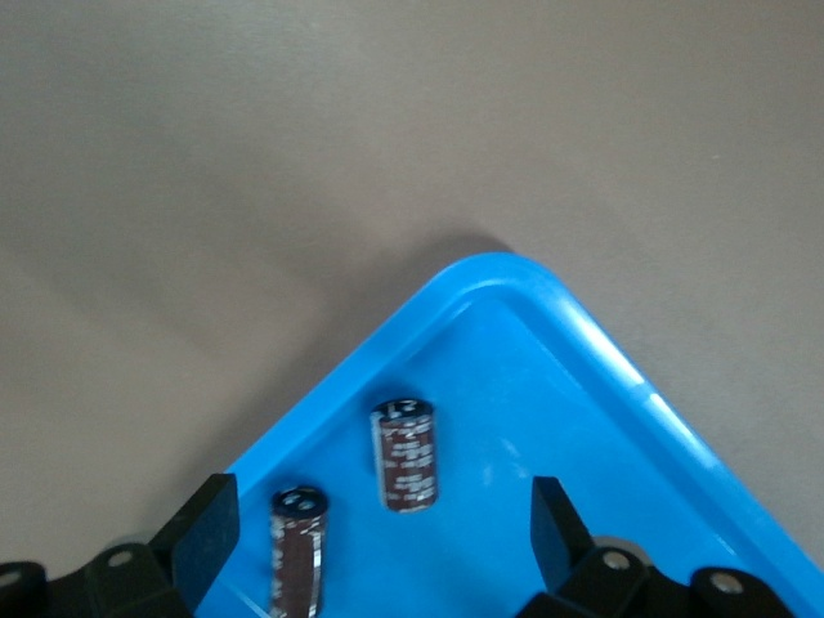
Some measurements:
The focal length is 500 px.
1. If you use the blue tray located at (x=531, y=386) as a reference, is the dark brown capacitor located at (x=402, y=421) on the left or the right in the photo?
left
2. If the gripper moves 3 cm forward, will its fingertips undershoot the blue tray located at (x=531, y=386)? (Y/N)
Y
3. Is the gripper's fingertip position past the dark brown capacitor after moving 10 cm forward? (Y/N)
Y
